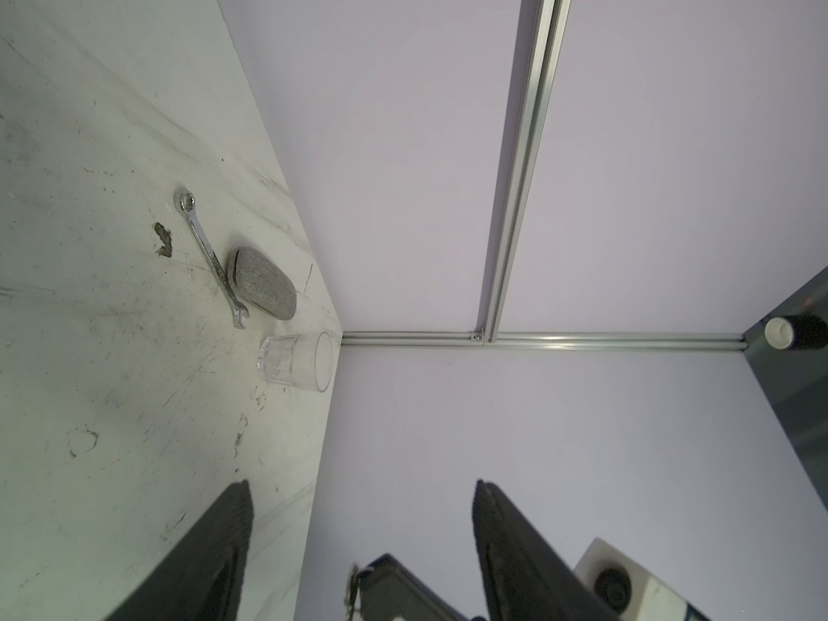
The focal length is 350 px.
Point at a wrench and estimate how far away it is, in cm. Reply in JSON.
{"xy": [185, 199], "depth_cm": 35.3}
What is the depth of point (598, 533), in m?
0.667
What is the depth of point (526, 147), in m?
0.504
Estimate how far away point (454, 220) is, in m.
0.649
